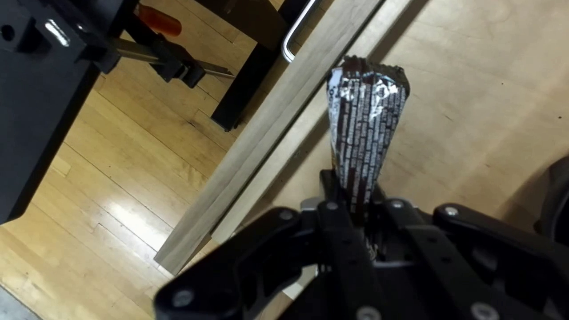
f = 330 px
By what amount is point (126,72) deeper than the packet at pixel (366,115), in cm?
94.6 centimeters
Could you estimate how far point (364,191) is from the camera, in cm?
13.9 centimeters
From the camera, how far is point (286,74), in cm?
19.4 centimeters
As seen in the photo, which lies farther from the camera: point (70,265) or point (71,106)?
point (70,265)
